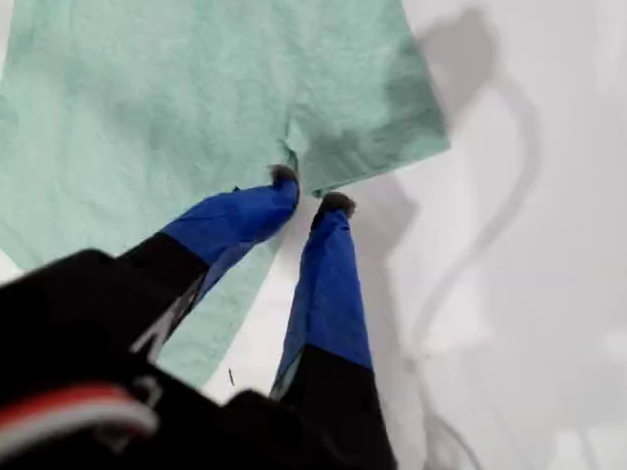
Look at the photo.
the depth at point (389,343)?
About 282 mm.
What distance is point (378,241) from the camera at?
About 269 mm.
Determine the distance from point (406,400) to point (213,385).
About 130 mm.
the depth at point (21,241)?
About 394 mm.
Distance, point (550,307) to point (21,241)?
About 384 mm.
